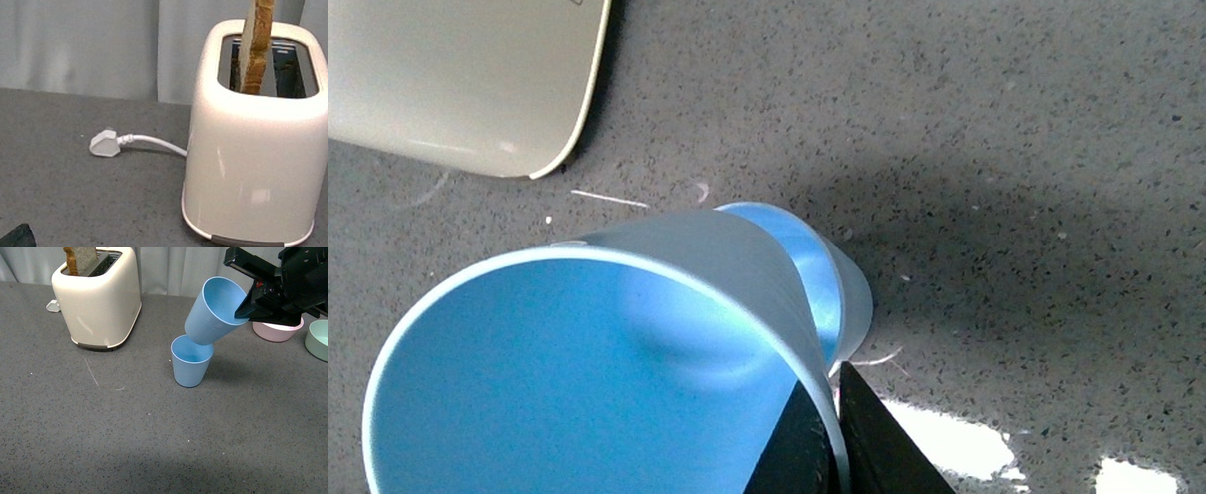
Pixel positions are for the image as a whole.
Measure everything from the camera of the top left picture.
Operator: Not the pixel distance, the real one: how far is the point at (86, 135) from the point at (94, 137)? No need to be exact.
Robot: My estimate is 5 centimeters.
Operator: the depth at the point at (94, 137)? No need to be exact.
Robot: Looks like 62 centimeters.
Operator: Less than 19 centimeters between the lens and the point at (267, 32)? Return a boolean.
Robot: false
